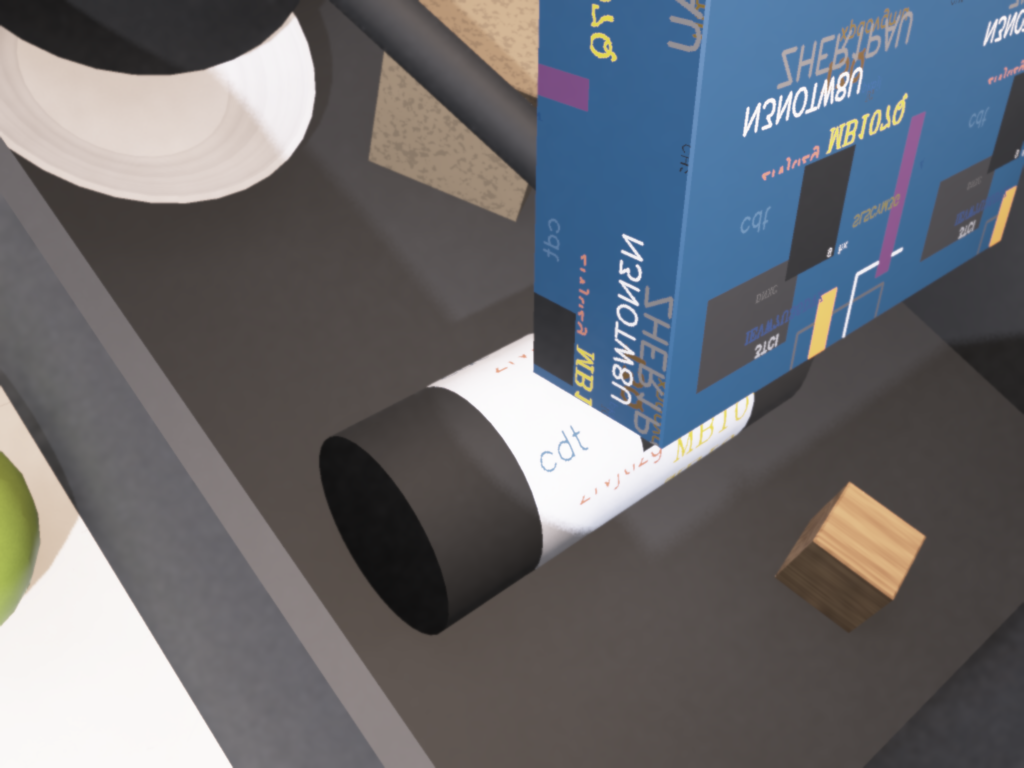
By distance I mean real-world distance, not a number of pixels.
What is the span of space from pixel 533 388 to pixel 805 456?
6.60 inches

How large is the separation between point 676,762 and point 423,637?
10.1 cm

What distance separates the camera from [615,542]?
40.1cm

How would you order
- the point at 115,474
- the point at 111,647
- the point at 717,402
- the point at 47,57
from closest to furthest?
the point at 115,474 → the point at 717,402 → the point at 111,647 → the point at 47,57

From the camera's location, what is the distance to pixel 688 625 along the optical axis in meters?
0.39

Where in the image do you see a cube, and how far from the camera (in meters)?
[851,558], 0.379 meters

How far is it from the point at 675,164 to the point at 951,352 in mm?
318

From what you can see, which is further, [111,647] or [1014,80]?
[1014,80]

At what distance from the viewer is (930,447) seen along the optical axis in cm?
46.8

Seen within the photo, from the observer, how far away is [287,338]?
0.42 metres

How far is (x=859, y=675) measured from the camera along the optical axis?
1.284 feet

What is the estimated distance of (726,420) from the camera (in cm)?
38.2

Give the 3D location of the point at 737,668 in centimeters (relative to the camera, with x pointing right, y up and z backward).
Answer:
(8.6, -10.9, -38.2)

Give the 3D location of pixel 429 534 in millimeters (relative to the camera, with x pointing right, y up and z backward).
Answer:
(-25, -46, -306)

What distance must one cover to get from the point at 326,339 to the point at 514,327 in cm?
8.5

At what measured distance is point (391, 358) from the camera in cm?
42.8

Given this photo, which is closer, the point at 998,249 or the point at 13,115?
the point at 13,115

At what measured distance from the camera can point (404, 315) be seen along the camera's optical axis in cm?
44.3
